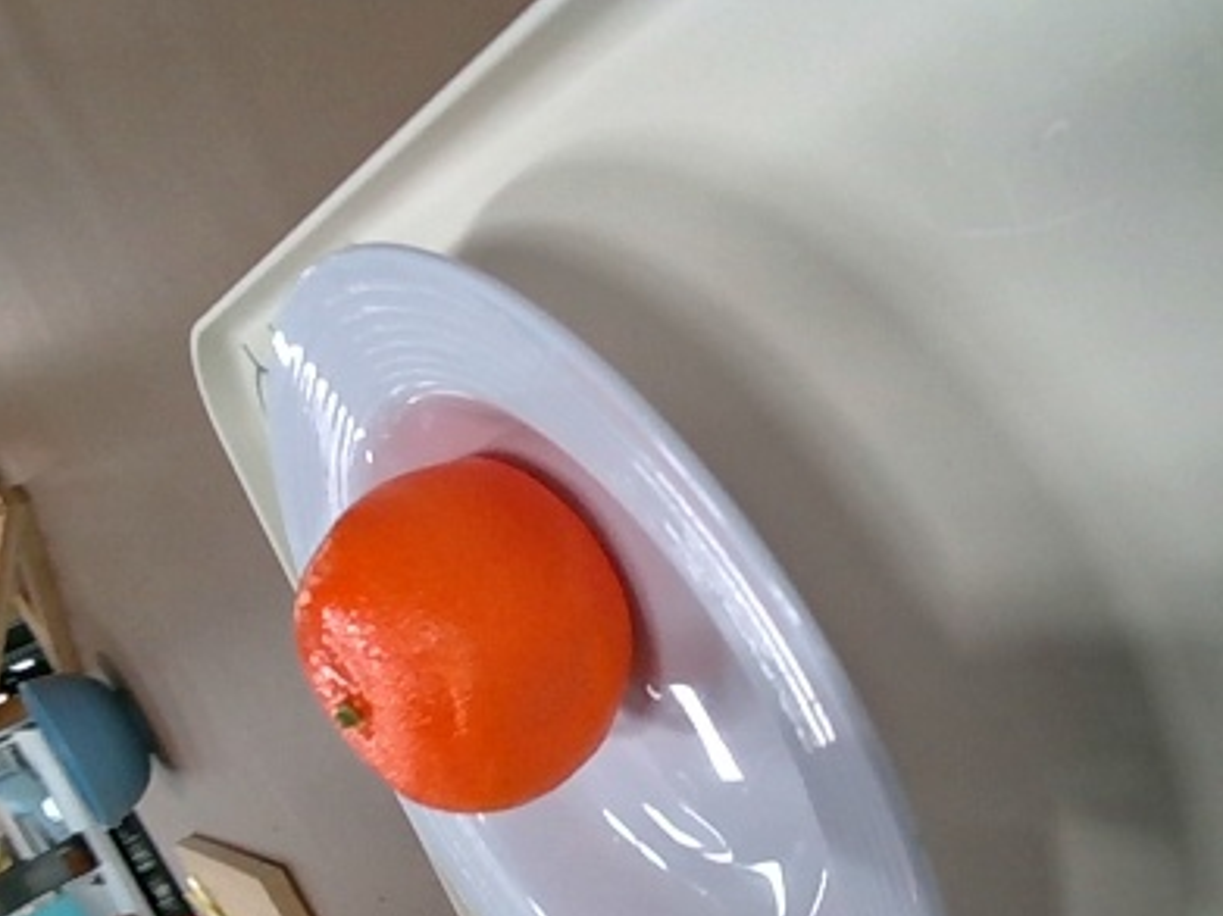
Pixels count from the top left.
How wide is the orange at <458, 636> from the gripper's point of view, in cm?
6.5 cm
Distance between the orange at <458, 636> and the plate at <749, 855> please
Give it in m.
0.094 m
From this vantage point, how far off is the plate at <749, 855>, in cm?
28.1 cm
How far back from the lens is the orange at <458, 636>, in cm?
22.6 cm
